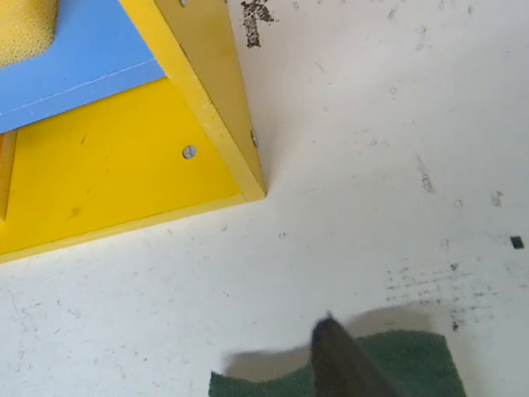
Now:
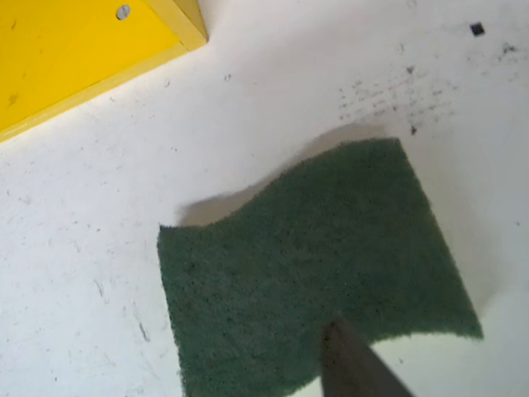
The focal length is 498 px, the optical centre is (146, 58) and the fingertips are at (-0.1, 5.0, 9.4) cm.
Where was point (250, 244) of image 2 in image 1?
out of view
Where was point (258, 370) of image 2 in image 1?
out of view
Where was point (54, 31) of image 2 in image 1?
[121, 155]
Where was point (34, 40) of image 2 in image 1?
[101, 158]
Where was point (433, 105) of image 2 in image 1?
[474, 306]
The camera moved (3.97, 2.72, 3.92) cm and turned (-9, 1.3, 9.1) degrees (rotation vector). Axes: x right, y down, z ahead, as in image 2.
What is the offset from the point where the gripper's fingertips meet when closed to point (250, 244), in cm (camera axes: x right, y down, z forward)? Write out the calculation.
Same point in image 1: out of view, so can't triangulate
Depth: about 20.2 cm
Right of the camera: about 4.2 cm
Down from the camera: about 7.0 cm
From the fingertips = (right, down, depth) - fingertips = (4.2, 7.0, 20.2) - (-0.1, 5.0, 9.4) = (4.3, 2.0, 10.8) cm
If I closed now, would that point be between the fingertips? no
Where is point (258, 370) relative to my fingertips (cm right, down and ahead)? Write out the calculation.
Same point in image 1: out of view, so can't triangulate
Depth: about 18.5 cm
Right of the camera: about 4.2 cm
Down from the camera: about 10.9 cm
From the fingertips = (right, down, depth) - fingertips = (4.2, 10.9, 18.5) - (-0.1, 5.0, 9.4) = (4.3, 5.9, 9.1) cm
If I closed now, would that point be between the fingertips? no
